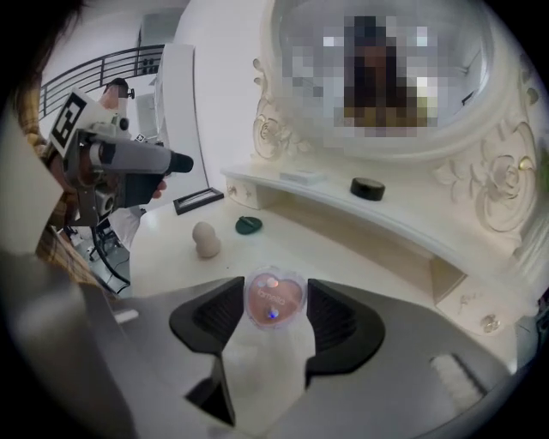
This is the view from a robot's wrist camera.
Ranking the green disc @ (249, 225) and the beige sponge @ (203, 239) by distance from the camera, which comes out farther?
green disc
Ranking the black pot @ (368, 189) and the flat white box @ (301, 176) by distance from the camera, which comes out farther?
flat white box
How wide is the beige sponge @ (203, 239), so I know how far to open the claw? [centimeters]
3.3
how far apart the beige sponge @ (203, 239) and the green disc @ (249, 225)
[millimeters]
95
